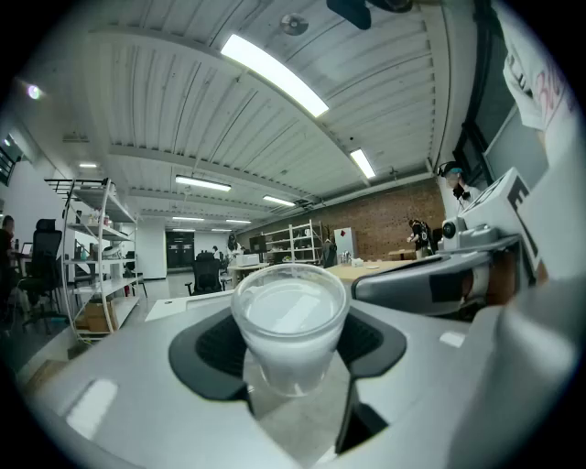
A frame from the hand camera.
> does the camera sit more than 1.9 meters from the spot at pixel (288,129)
no
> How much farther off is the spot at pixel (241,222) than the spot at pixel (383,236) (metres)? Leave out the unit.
1.68
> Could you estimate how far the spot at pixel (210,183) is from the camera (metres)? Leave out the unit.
1.86
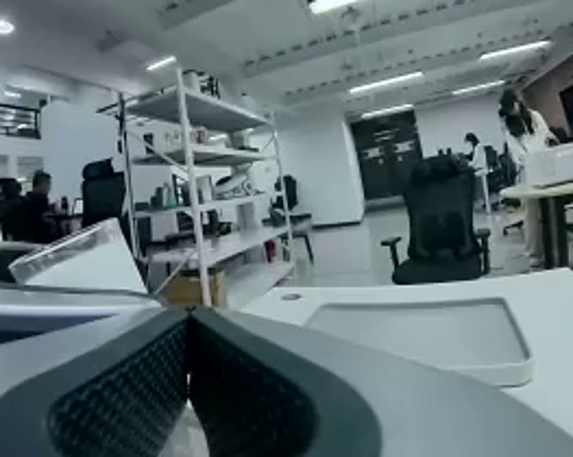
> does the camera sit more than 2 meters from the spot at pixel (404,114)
yes
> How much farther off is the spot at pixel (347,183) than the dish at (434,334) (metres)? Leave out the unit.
4.06
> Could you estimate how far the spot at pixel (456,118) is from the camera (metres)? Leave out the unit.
4.39
